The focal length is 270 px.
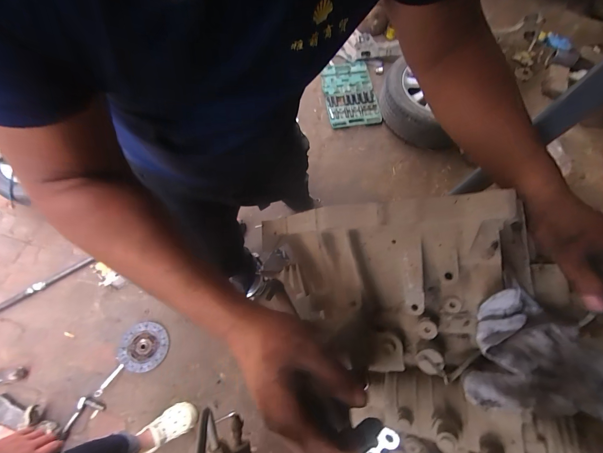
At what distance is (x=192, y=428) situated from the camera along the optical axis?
110.9 cm

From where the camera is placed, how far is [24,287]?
1.344 m

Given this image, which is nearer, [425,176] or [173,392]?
[173,392]

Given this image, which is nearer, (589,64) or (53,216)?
(53,216)

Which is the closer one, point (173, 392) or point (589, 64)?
point (173, 392)

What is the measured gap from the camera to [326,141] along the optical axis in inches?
64.89

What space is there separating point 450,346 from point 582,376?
110mm

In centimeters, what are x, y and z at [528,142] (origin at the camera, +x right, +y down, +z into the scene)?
(27.0, -9.9, 32.5)

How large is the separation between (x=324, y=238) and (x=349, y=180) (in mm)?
1319

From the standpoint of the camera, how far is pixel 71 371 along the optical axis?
1193 millimetres

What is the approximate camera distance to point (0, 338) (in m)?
1.230

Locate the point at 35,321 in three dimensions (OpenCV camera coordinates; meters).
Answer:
(-1.245, 0.441, 1.283)

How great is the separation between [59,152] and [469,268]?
41.6 cm

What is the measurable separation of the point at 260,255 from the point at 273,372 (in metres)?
1.154

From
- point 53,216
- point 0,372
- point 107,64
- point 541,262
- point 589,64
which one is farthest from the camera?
point 589,64

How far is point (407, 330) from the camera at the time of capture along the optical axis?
1.057 ft

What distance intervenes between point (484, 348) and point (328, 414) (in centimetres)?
17.0

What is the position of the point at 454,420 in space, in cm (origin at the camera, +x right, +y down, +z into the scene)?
(14.7, 18.6, 26.3)

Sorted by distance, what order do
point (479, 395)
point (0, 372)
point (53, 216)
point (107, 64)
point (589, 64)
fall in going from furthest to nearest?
point (589, 64) → point (0, 372) → point (53, 216) → point (479, 395) → point (107, 64)

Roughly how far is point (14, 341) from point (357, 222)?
1.730 metres

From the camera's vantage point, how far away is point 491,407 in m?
0.246

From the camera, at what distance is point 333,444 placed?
0.680 feet

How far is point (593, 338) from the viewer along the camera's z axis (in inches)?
12.17
